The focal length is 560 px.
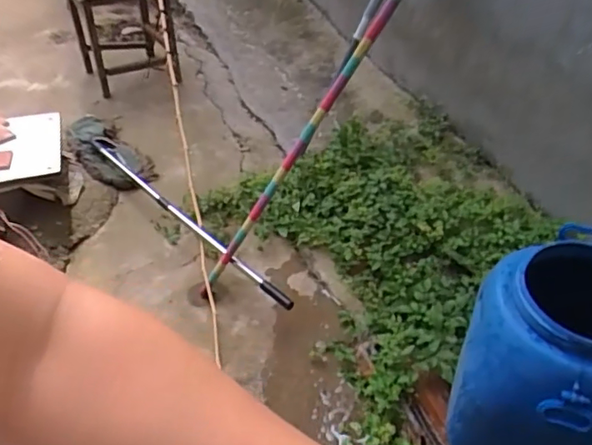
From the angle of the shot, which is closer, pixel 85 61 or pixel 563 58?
pixel 563 58

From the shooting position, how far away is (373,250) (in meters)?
1.717

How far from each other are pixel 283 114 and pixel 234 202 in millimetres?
614

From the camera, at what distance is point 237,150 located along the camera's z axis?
223.9 cm

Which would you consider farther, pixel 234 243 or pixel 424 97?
pixel 424 97

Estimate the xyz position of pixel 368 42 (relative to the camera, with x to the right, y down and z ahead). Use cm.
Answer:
(16.6, -41.0, 126.9)

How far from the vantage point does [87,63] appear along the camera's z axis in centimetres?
251.1

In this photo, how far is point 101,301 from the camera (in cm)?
27.2

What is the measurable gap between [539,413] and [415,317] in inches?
24.14

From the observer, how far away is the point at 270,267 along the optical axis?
1.769 metres

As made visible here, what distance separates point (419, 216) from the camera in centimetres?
175.5

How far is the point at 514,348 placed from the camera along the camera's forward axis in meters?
0.957

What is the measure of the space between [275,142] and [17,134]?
936 mm

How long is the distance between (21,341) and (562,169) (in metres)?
1.768

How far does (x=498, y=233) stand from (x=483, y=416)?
0.796 meters

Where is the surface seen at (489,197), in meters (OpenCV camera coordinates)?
(0.630, -0.081, 1.816)

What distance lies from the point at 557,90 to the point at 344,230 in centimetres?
76.1

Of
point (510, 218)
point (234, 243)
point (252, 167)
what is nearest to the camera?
point (234, 243)

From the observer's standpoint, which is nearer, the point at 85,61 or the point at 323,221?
the point at 323,221

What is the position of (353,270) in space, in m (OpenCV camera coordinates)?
(0.177, 0.148, 1.705)

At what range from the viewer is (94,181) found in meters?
2.027

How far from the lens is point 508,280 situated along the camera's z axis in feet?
3.424

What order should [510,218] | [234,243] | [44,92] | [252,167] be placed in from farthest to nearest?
[44,92] > [252,167] > [510,218] > [234,243]
